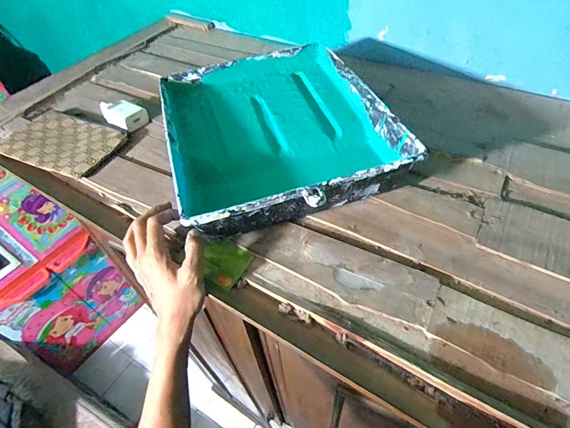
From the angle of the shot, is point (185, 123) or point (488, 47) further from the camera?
point (488, 47)

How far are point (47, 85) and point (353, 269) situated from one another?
72.5 centimetres

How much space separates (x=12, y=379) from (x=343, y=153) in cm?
206.3

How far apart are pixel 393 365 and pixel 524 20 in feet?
1.878

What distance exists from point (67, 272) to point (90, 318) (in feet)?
1.541

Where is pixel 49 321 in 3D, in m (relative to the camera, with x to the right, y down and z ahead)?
(-1.352, 0.621, 1.940)

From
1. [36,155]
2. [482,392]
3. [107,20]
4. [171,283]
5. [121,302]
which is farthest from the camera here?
[121,302]

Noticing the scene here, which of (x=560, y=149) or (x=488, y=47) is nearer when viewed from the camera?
(x=560, y=149)

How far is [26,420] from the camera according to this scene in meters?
1.369

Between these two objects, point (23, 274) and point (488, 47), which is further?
point (23, 274)

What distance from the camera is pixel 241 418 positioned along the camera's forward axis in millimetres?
1951

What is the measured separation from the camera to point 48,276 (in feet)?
5.839

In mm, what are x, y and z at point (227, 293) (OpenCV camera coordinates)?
(-65, 91, 389)

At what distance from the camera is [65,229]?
1.760 metres

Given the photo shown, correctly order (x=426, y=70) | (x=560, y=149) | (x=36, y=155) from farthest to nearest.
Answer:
(x=426, y=70) → (x=36, y=155) → (x=560, y=149)

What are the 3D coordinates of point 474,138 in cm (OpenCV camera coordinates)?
(28.7, -11.4, 53.0)

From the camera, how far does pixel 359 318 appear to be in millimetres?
350

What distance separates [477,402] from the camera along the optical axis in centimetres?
29.1

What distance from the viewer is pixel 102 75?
0.765 metres

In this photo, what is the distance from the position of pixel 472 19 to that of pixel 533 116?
0.627 ft

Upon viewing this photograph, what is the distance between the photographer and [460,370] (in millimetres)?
310

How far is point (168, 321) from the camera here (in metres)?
0.371

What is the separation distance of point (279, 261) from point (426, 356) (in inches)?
7.08
